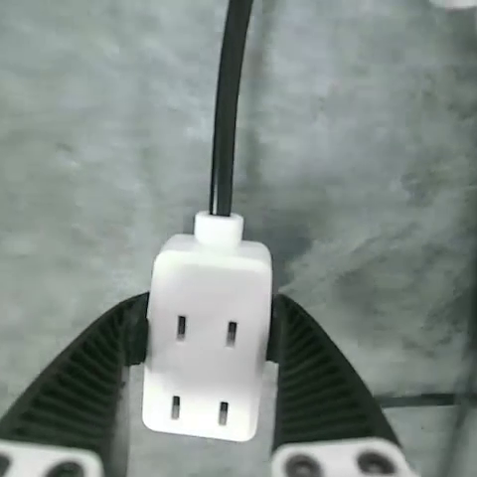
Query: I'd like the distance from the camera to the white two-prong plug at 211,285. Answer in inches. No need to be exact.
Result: About 4 in
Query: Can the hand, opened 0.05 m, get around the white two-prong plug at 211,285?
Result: Yes
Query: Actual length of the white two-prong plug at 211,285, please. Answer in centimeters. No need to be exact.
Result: About 6 cm
